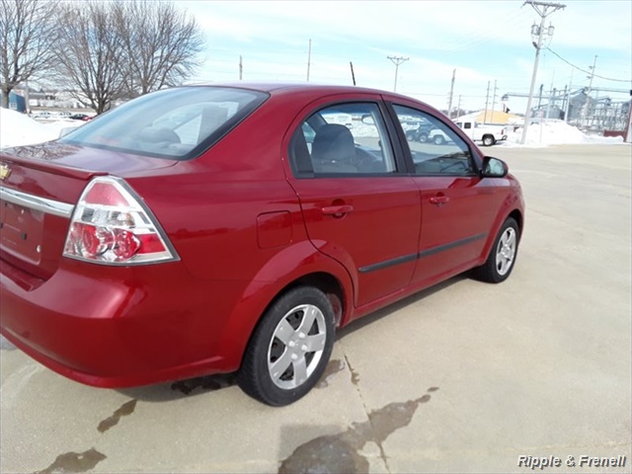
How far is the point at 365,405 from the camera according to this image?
2621 mm

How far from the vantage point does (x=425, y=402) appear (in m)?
2.68

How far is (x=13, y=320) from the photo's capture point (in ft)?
6.97

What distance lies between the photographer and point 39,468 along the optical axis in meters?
2.11

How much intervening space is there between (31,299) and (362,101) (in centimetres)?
206

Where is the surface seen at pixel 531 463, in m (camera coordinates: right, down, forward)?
(1.00, 1.05, 2.28)

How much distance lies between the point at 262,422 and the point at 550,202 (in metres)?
8.43

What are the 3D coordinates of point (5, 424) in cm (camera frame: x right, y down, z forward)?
(-150, 90, 238)

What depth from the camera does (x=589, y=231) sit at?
6.99 metres

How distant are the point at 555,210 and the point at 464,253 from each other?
18.1 ft

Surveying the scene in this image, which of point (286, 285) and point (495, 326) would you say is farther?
point (495, 326)

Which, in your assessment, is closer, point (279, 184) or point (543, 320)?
point (279, 184)

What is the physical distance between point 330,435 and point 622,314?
2.96 metres

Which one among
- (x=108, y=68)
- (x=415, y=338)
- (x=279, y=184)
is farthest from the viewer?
(x=108, y=68)

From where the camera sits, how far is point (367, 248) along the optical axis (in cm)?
283

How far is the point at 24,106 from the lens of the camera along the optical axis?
3597cm

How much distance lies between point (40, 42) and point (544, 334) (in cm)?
3053

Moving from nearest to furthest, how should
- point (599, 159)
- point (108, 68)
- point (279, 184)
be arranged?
point (279, 184) < point (599, 159) < point (108, 68)

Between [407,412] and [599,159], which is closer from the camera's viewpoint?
[407,412]

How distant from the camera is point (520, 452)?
2.33 m

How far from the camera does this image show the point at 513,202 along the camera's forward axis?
173 inches

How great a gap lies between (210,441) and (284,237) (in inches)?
40.0

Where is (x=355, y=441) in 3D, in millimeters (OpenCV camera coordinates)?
(186, 975, 2340)
